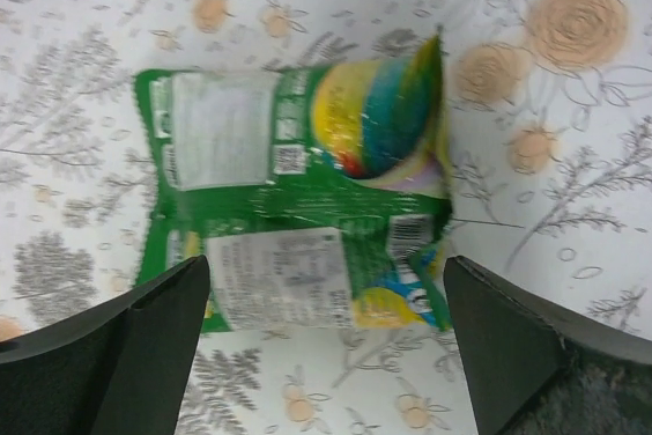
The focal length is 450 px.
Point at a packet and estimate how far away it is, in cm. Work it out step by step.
Location: (303, 175)
Opposite edges: (291, 68), (294, 325)
Apparent span = sqrt((294 - 291)^2 + (325 - 68)^2) = 257 px
Physical span ≈ 11.2 cm
Distance = focal length * physical span / apparent span = 450 * 11.2 / 257 = 19.6 cm
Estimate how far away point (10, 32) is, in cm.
26.8
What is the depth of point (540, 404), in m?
0.083
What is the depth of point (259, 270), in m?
0.197
